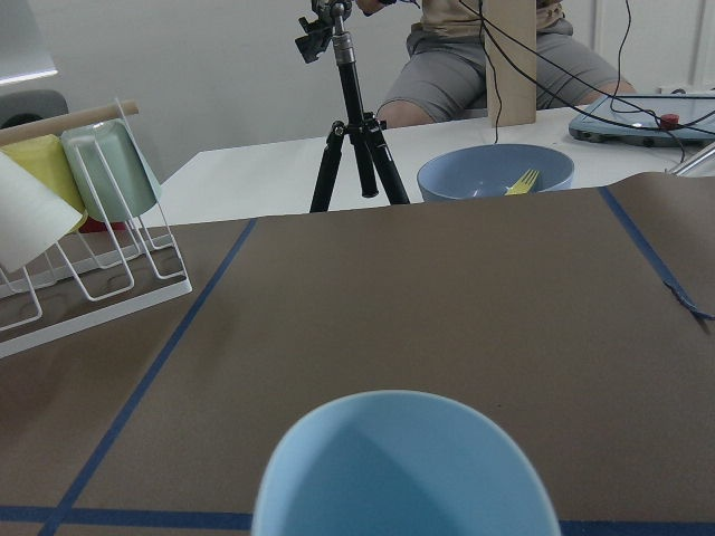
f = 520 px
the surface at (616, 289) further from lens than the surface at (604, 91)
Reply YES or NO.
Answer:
NO
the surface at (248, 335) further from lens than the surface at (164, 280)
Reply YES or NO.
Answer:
NO
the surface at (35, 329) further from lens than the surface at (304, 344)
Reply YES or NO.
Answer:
YES
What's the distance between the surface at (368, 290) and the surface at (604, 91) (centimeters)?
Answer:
102.2 centimeters
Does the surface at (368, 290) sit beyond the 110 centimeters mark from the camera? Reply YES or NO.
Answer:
NO
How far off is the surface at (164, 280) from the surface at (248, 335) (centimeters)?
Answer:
14.4 centimeters
